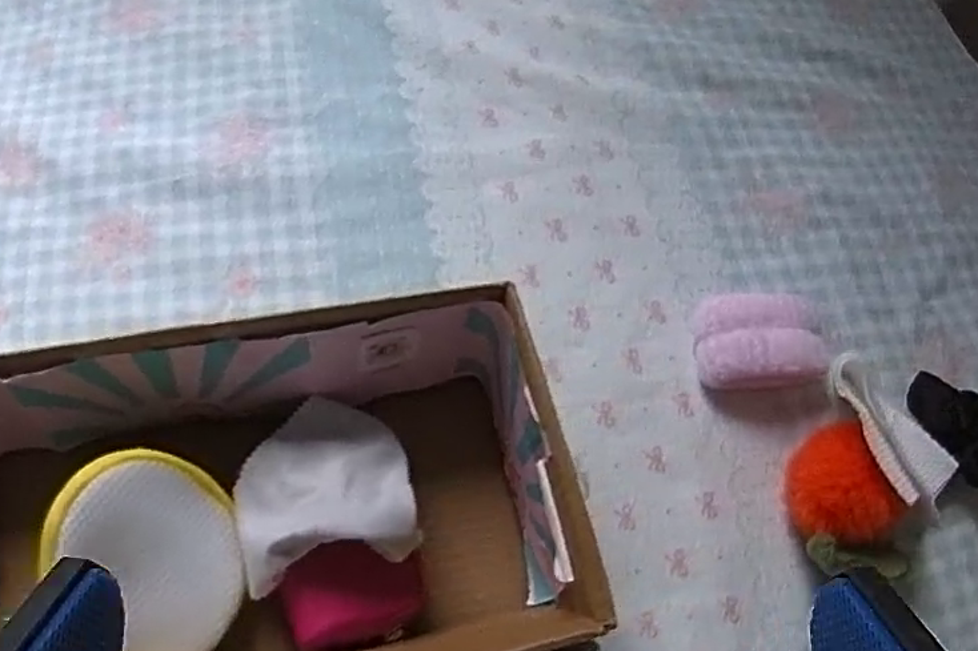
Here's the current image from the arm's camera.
- Find the depth of the pink fluffy cloth located at (754, 341).
- 17.7 inches
- Find the depth of the white cloth located at (333, 473).
- 14.9 inches
- Find the depth of the orange pompom.
- 15.7 inches
- How far is the white cloth located at (333, 473) away from the pink fluffy cloth located at (754, 341)?
- 9.6 inches
